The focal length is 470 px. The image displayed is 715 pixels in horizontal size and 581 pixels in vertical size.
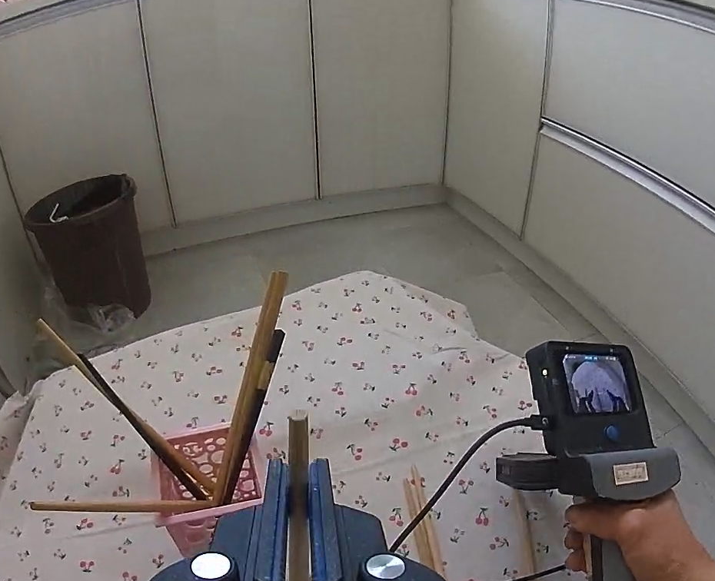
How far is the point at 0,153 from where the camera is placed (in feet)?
2.878

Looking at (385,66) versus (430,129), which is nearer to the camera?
(385,66)

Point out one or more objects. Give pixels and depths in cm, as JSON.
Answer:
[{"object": "cherry-print cloth", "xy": [379, 349], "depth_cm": 53.4}, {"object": "brown bin", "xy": [91, 241], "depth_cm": 84.2}]

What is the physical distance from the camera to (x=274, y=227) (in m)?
1.335

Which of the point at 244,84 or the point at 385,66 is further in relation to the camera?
the point at 385,66

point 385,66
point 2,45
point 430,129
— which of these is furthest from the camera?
point 430,129

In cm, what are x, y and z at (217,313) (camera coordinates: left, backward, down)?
(31.2, -103.2, 4.7)

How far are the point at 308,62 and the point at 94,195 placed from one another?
619 mm

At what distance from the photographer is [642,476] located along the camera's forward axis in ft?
0.743

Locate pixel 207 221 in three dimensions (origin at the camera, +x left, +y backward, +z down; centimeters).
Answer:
(40.0, -123.8, -19.4)

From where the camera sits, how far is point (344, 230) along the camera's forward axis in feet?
4.435

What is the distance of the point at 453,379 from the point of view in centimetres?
50.0

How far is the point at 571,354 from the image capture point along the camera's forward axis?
11.86 inches

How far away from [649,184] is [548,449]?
0.708 m

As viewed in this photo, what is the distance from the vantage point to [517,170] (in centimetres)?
111.9

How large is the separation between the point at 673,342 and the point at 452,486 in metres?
0.654

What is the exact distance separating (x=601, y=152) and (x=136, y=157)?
1056mm

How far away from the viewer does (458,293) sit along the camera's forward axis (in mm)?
1118
